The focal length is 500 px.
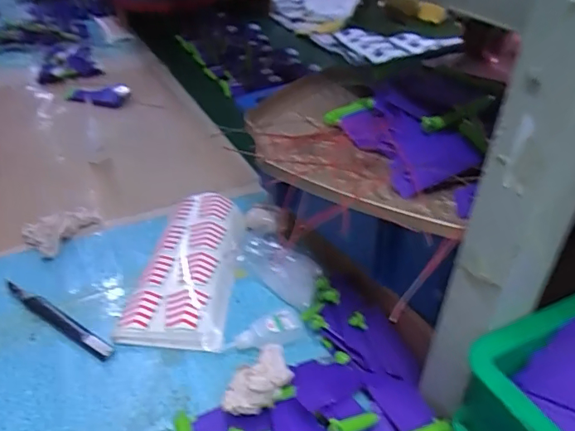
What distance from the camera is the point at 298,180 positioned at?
1.237ft

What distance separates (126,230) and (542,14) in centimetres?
50.6

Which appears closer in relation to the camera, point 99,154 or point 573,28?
point 573,28

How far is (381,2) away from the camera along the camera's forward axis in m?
1.378

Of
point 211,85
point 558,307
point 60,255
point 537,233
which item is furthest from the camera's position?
point 211,85

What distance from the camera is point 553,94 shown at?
25.0 centimetres

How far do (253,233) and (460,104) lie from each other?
0.899 feet

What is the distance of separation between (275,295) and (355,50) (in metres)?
0.889

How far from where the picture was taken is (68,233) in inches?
23.45

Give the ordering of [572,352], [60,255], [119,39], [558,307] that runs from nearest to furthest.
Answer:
[572,352] → [558,307] → [60,255] → [119,39]

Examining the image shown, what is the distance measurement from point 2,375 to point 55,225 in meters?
0.196

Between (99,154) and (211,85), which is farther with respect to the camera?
(211,85)

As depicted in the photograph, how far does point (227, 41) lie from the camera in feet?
3.538

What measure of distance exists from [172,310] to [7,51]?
81.2 cm

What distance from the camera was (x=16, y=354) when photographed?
46.3cm

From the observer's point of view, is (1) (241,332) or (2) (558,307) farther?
(1) (241,332)

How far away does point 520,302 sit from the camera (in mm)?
330

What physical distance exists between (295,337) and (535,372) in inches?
8.51

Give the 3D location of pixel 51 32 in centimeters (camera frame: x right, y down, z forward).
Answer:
(-49.6, -38.5, 105.4)

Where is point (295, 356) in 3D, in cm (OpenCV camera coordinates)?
(0.7, 13.2, 46.6)

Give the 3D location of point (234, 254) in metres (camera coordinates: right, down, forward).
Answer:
(-0.058, 0.043, 0.553)

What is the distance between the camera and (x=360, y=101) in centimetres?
50.4

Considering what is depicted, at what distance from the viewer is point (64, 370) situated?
0.452 meters
